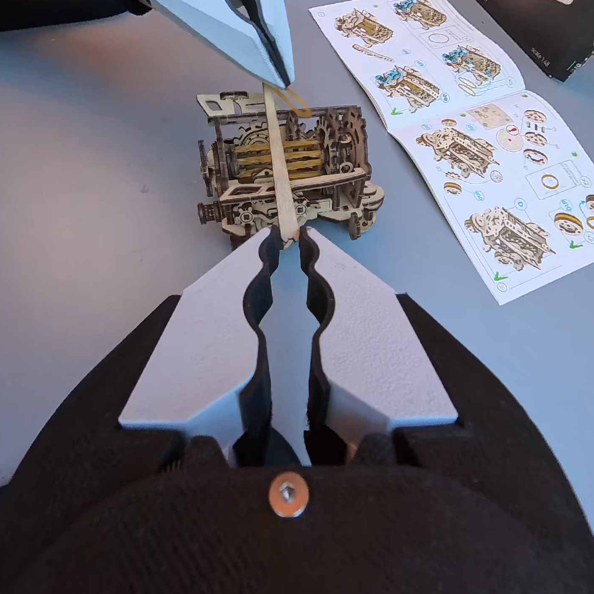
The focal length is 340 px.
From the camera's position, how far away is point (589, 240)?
24.4 centimetres

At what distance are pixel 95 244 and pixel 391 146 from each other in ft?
0.729

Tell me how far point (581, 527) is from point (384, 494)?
0.096 ft

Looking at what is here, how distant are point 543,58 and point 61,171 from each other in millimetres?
410

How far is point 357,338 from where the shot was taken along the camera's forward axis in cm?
8.3

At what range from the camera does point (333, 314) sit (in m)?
0.090

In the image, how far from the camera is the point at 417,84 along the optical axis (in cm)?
26.4

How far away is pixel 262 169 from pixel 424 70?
0.678ft

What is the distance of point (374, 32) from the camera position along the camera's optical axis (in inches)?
11.25

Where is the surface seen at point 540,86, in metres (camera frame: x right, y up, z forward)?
(0.218, 0.191, 0.285)

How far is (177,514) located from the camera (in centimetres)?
5.2

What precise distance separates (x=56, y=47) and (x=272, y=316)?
28.2 cm

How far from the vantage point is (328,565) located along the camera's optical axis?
0.048m

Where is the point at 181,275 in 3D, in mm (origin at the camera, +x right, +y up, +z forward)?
(-73, 15, 211)

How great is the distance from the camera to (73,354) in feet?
0.636

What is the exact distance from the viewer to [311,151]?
17.3cm

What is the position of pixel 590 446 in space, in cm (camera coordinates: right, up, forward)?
(16.6, -8.2, 20.6)
